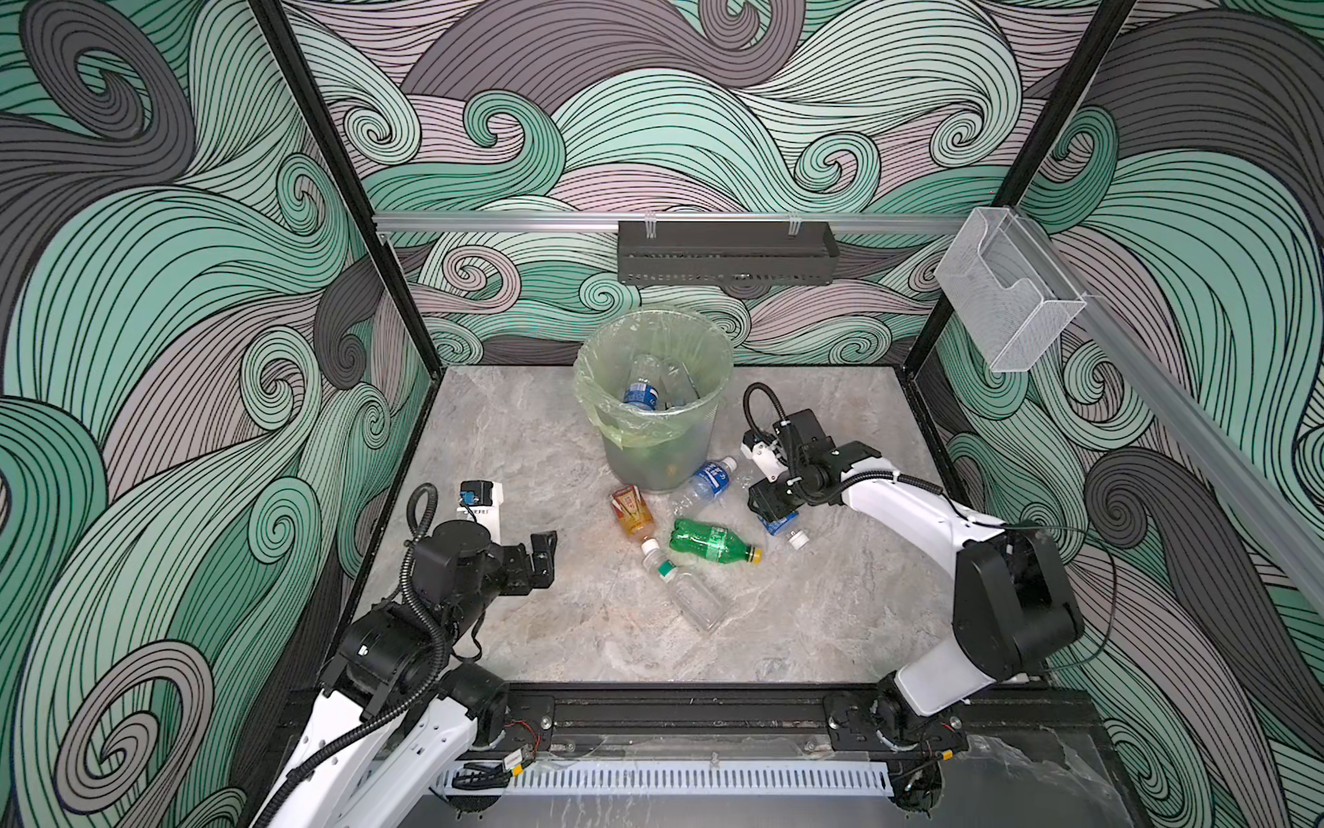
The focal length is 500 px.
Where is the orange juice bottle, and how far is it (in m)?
(636, 517), 0.913 m
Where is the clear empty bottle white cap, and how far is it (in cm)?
(691, 595), 88.3 cm
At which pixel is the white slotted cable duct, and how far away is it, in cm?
(866, 777), 71.0 cm
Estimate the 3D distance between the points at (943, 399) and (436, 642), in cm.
113.5
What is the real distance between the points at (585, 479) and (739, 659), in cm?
44.0
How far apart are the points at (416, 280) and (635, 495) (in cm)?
66.9
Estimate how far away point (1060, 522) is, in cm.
83.6
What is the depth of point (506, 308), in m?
1.15
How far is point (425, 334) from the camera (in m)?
1.19
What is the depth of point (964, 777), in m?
0.71
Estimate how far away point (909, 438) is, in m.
1.10
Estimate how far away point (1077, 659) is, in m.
0.80
